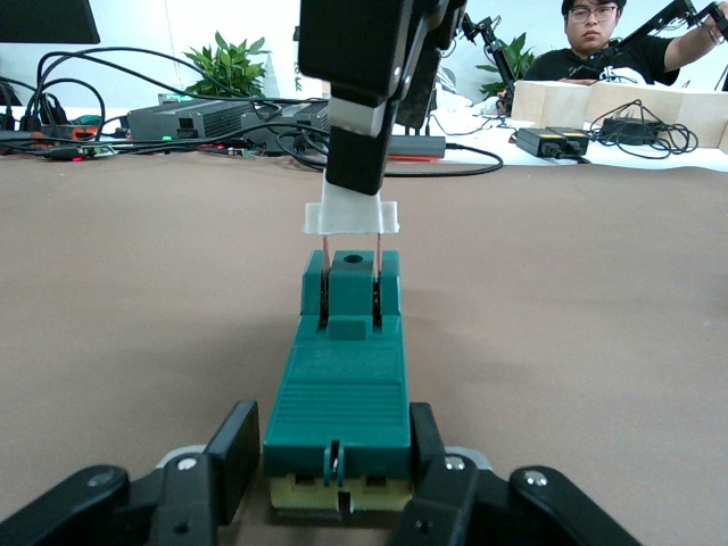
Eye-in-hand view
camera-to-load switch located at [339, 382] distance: 15cm
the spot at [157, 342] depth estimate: 22cm
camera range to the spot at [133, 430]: 17cm
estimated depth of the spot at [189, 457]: 11cm
